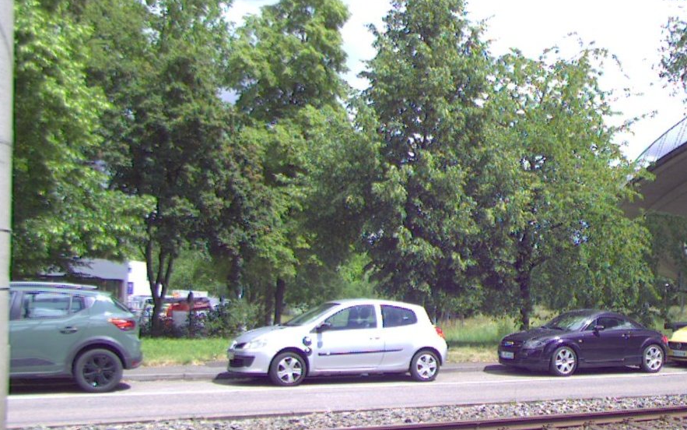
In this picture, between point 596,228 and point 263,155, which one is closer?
point 596,228

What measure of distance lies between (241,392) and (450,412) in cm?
347

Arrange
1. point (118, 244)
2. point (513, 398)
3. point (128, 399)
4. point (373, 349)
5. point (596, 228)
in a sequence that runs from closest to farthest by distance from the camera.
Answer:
point (513, 398)
point (128, 399)
point (373, 349)
point (118, 244)
point (596, 228)

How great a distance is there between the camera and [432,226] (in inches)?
709

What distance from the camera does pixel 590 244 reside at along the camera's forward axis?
66.5 ft

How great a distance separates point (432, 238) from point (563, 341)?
14.9 ft

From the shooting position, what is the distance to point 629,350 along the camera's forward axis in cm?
1567

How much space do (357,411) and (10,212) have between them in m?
8.89

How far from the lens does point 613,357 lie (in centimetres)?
1538

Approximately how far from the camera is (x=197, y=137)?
26427 mm

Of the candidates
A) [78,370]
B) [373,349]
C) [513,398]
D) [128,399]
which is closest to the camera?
[513,398]

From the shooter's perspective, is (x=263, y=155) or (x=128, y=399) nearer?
(x=128, y=399)

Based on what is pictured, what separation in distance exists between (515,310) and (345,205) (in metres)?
5.36

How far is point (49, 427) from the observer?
8150 mm

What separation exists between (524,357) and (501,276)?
4834mm

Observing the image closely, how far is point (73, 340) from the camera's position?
12.0 meters

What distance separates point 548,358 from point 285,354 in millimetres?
5371

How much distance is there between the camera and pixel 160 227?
26022mm

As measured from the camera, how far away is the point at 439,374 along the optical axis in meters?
14.4

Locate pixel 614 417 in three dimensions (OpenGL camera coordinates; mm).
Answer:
(3457, -2489, -9267)

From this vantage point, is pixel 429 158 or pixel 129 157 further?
pixel 129 157

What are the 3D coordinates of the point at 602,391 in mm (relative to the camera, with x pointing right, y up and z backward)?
(4086, -2661, -11504)

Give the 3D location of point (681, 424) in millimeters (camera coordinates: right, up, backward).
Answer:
(4209, -2505, -8889)
